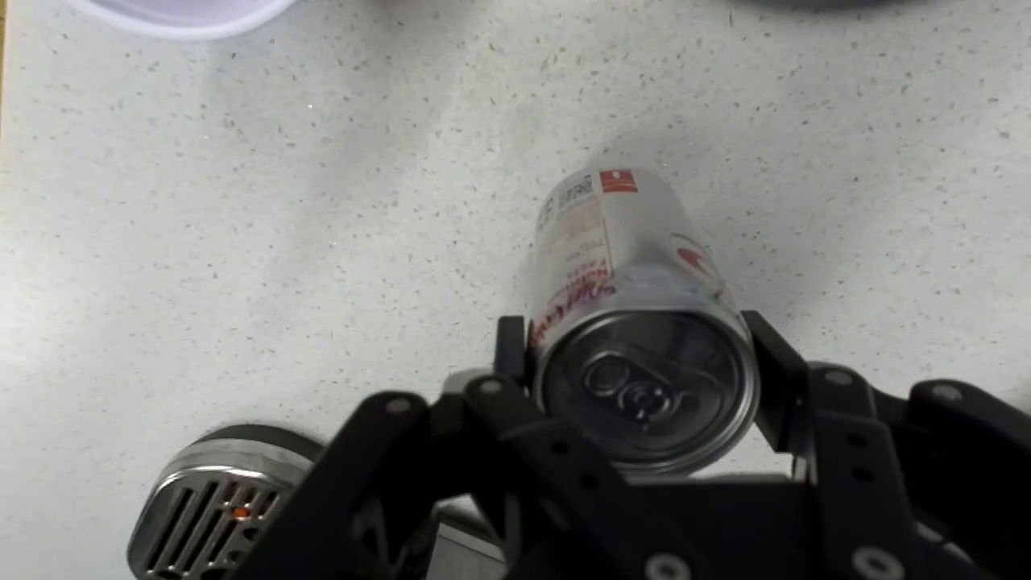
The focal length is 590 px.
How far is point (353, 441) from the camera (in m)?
0.104
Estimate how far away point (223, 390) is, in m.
0.373
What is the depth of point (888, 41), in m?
0.243
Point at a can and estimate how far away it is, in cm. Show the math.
Location: (646, 377)
Edge pixels: (535, 377), (720, 276)
Size in pixels = sqrt((720 - 535)^2 + (377 - 276)^2) = 211 px
True size ≈ 5.5 cm
Depth = focal length * true size / size in pixels = 590 * 5.5 / 211 = 15.4 cm
